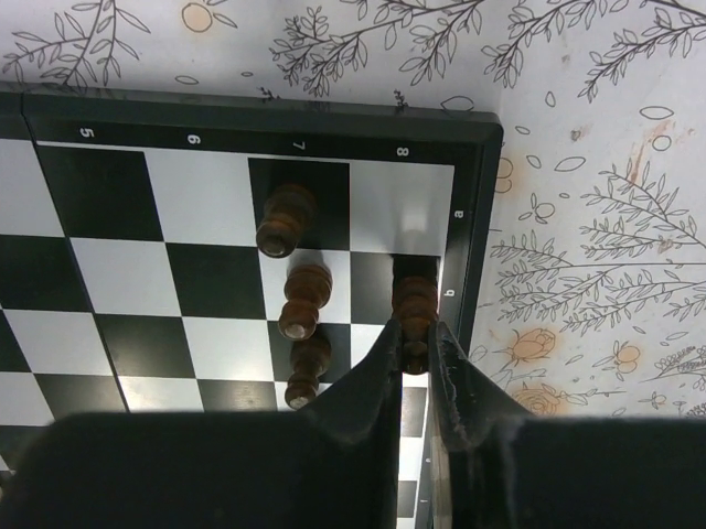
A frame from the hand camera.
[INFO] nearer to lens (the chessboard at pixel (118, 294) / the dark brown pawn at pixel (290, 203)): the dark brown pawn
